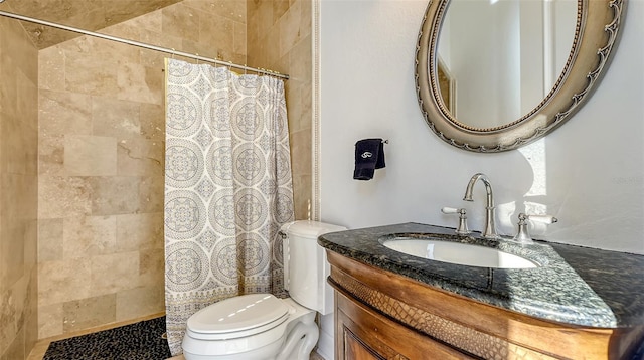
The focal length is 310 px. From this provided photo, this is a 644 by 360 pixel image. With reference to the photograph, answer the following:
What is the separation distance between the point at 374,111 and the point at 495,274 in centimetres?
108

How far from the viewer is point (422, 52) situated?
4.24 feet

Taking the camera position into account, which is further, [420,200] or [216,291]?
[216,291]

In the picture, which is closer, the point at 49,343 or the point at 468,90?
the point at 468,90

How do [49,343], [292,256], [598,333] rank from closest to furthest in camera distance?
[598,333], [292,256], [49,343]

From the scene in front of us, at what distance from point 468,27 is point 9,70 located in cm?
232

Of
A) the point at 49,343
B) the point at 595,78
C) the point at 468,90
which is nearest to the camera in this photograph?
the point at 595,78

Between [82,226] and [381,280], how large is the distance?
246 cm

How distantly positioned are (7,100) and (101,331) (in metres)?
1.65

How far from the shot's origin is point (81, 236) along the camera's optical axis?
226 cm

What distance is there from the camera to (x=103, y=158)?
7.67ft

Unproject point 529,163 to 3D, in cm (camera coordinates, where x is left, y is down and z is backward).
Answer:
(-66, -5, -98)

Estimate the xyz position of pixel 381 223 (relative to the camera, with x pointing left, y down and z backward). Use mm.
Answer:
(-292, 214, -1499)

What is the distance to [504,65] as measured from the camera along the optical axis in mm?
1064

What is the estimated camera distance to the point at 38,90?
212 cm

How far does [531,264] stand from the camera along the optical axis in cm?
78

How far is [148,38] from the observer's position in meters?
2.53

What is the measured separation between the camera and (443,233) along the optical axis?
1.06 meters

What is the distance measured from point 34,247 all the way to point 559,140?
2.95m

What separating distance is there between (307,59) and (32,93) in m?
1.83

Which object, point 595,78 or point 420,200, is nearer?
point 595,78

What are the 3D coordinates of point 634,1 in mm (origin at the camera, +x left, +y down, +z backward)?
(-812, -464, -798)

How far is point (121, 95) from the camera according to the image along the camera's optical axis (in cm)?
241
